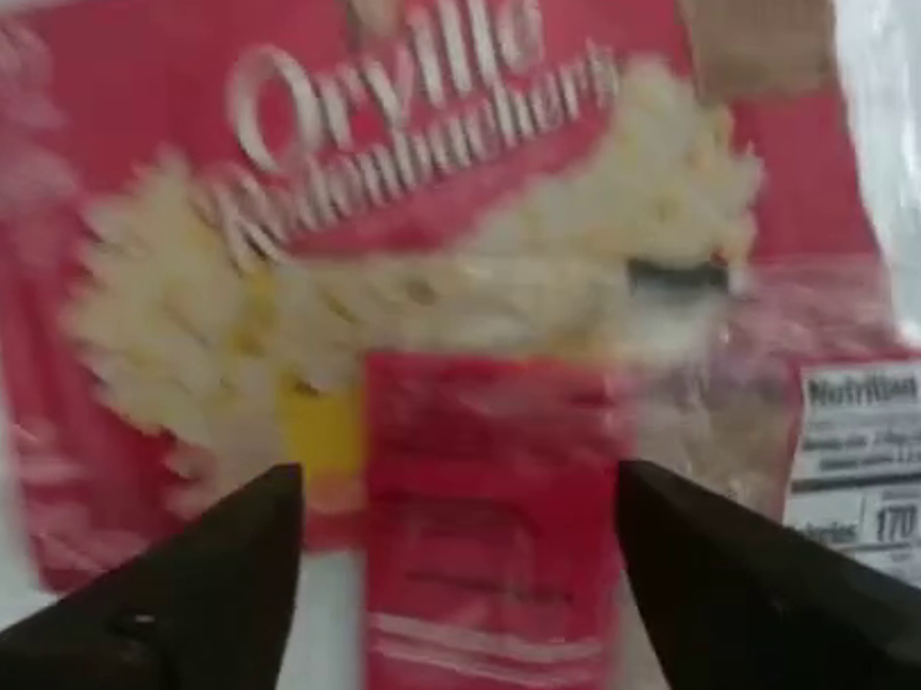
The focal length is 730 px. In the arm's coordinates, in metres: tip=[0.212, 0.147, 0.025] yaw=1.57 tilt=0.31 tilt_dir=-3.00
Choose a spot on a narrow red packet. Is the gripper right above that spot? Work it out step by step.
Narrow red packet: pixel (488, 545)
Spot straight below the gripper: (456, 485)
Error right in the picture ≈ 0.005 m
Error up in the picture ≈ -0.009 m
Picture right, in the arm's axes = (cos(yaw), sin(yaw)) = (cos(1.57), sin(1.57)) = (0.001, 1.000)
Picture up, in the arm's axes = (-sin(yaw), cos(yaw)) = (-1.000, 0.001)
Move = error right × picture right + error up × picture up = 0.005 × (0.001, 1.000) + (-0.009) × (-1.000, 0.001) = (0.009, 0.005) m
Target = tip + move = (0.212, 0.147) + (0.009, 0.005) = (0.221, 0.152) m
Length of the move = √(0.009² + 0.005²) = 0.010 m
Lined up (within 0.02 m)? 0.010 < 0.02, so yes
